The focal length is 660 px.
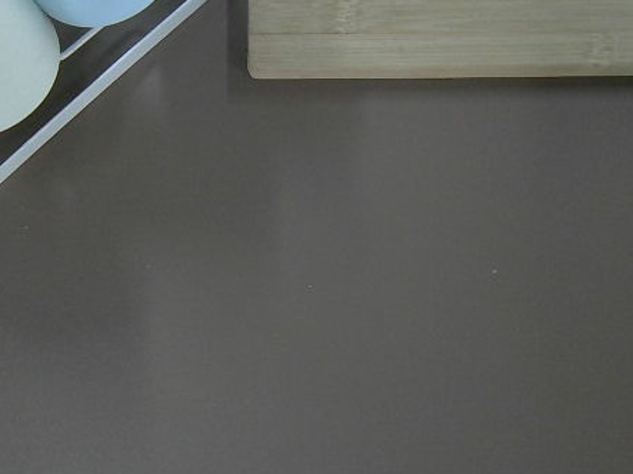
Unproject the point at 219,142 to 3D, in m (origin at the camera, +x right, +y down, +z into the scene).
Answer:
(-0.054, -0.053, 0.366)

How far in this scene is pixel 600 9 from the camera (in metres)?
0.35

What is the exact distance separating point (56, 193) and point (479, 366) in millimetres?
250

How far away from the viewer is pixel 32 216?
0.37 meters

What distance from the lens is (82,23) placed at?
0.930 ft

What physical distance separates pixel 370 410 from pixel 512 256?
113mm

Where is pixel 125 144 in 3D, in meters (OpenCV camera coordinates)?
(-0.107, -0.051, 0.368)

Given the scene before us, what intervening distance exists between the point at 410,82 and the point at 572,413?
198 millimetres

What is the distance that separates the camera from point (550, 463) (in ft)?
1.17

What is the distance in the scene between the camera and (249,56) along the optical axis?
14.07 inches

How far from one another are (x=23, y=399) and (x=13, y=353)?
0.03 meters

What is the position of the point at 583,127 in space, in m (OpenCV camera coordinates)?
(0.145, -0.059, 0.361)

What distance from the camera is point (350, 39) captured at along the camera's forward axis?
1.164 feet

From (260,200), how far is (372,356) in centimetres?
10.4

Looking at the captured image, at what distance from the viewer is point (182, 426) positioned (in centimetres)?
36.3

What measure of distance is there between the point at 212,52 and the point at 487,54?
0.15 metres

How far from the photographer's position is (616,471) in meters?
0.36

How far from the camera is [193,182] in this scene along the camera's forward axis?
36.6 centimetres
